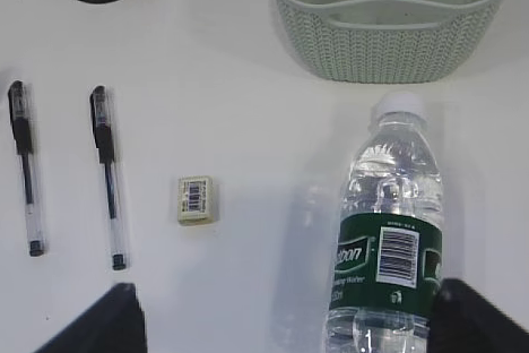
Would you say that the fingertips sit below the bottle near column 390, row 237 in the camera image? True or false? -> True.
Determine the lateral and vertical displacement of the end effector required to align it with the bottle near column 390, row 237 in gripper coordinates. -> It's 6.1 centimeters to the right and 7.8 centimeters down.
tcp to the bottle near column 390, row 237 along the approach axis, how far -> The bottle near column 390, row 237 is 15.9 centimeters ahead.
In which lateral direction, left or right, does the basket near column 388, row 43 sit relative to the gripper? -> Right!
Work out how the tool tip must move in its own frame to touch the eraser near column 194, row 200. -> The hand-frame displacement from the fingertips to the eraser near column 194, row 200 is 5.5 centimeters to the left, 9.3 centimeters down and 23.6 centimeters forward.
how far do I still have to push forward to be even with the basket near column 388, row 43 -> About 25.8 centimeters along the axis.
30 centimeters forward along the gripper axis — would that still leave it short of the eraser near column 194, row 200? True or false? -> False
